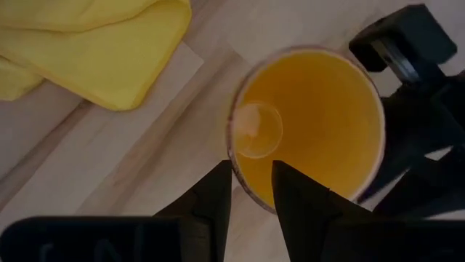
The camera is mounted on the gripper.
Input: If this photo were placed immediately to the right of another photo, would the mug at [309, 128] be closer to the join than to this photo's outer edge?
Output: no
Input: If the cloth at [94, 44] were slid sideways to the nearer side edge of the photo, which edge would it reach, right or left?
Output: left
Input: With pixel columns counted from the left edge, is the centre column minus the mug at [309, 128]'s column positive or negative?
Output: negative
